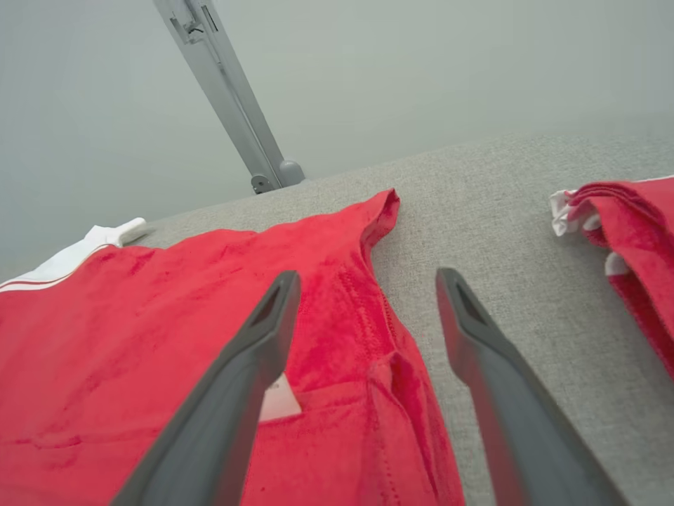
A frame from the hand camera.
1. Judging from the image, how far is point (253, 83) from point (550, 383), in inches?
roughly 23.3 inches
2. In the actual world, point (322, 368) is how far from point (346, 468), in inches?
About 1.8 inches.
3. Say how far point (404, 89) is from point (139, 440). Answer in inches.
roughly 22.8 inches
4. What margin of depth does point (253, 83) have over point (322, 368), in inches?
I'd say 15.9 inches.
